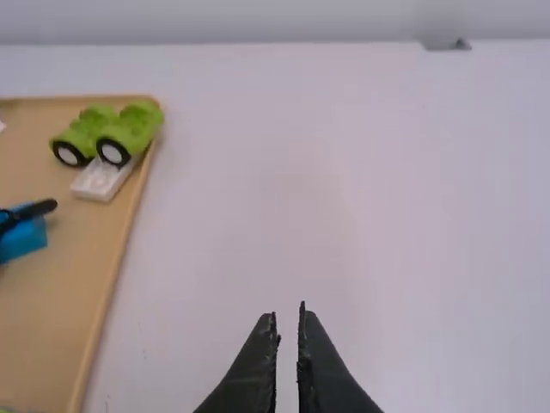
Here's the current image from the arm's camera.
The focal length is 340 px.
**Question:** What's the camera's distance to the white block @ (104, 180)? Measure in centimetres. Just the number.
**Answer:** 27.0

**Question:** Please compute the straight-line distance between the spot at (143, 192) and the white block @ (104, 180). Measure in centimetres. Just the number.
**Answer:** 3.1

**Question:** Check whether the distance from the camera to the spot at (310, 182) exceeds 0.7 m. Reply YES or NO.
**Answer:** NO

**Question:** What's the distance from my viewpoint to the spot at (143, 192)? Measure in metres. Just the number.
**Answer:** 0.276

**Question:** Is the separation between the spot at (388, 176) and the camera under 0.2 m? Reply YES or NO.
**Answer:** NO

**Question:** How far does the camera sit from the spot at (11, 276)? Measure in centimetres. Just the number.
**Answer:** 22.5

